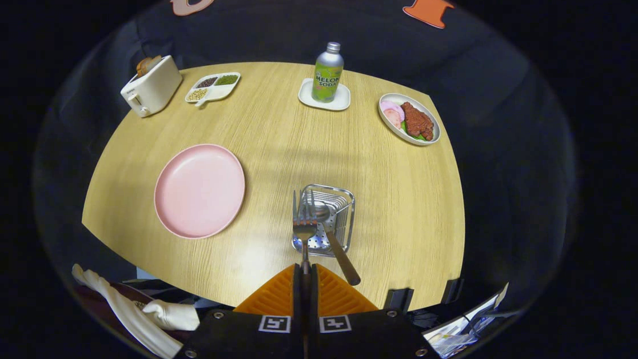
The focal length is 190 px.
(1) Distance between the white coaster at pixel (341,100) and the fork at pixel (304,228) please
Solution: approximately 41.4 centimetres
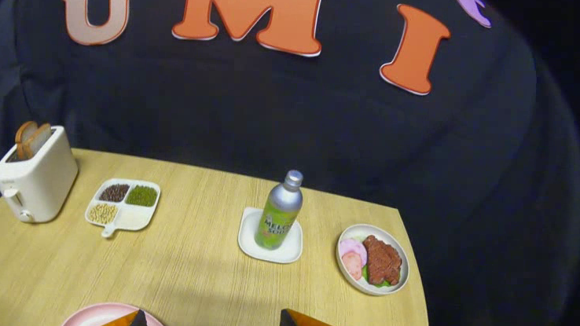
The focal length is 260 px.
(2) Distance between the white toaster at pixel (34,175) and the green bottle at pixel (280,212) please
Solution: approximately 46.4 centimetres
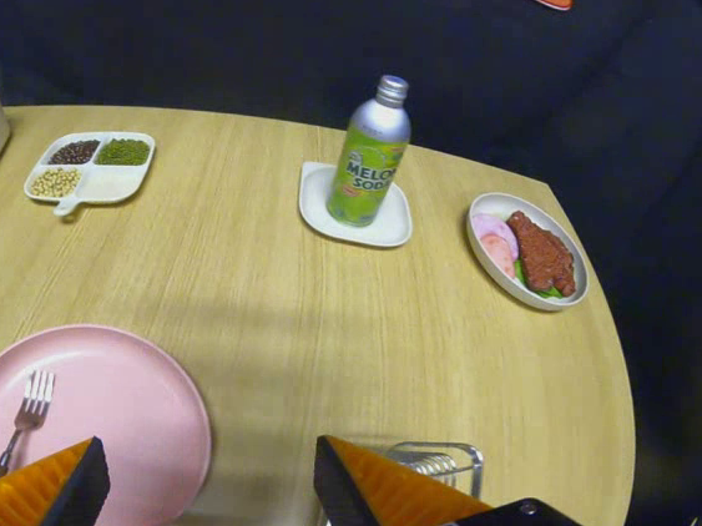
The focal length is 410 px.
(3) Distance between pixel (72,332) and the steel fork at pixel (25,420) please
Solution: approximately 9.5 centimetres
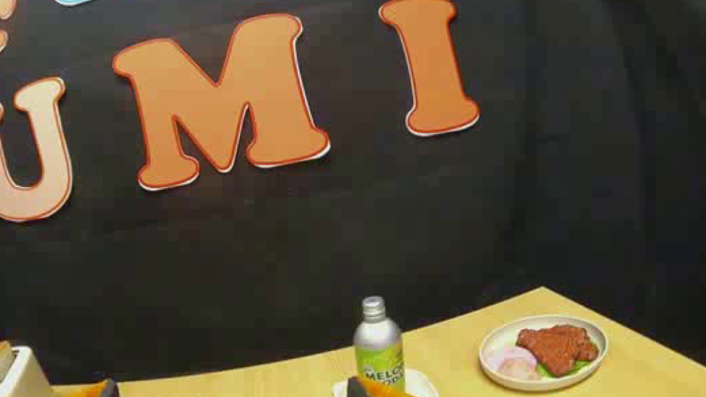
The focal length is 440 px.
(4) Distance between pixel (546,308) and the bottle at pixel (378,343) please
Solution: approximately 40.2 centimetres
